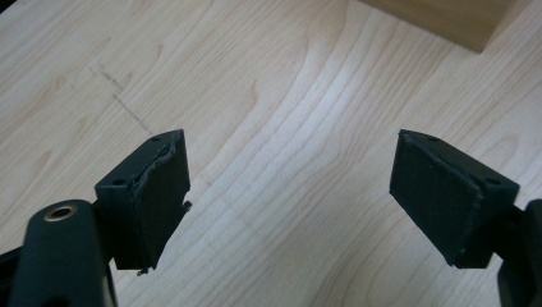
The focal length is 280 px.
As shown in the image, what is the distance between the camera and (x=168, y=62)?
21.2 centimetres

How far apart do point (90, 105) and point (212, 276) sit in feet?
0.55

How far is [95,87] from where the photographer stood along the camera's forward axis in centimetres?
22.2

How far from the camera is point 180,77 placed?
201mm

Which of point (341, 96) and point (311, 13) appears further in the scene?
point (311, 13)

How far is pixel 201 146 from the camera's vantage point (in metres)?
0.17

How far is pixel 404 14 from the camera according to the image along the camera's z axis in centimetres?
16.7

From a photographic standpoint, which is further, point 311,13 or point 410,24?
point 311,13

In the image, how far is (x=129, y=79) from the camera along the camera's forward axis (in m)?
0.21

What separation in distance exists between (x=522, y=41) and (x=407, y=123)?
0.249 feet

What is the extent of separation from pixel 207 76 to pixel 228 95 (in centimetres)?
2.5

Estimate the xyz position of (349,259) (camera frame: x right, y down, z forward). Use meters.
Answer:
(0.036, 0.048, 0.127)

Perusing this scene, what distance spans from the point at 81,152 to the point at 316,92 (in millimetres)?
170

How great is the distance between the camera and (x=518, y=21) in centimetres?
15.2

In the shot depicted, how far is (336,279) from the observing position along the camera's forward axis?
125 millimetres

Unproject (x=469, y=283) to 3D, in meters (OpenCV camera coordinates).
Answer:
(0.081, 0.053, 0.112)

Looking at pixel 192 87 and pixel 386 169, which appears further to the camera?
pixel 192 87

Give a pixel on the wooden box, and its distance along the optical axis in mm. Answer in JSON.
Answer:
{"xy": [441, 19], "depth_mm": 151}
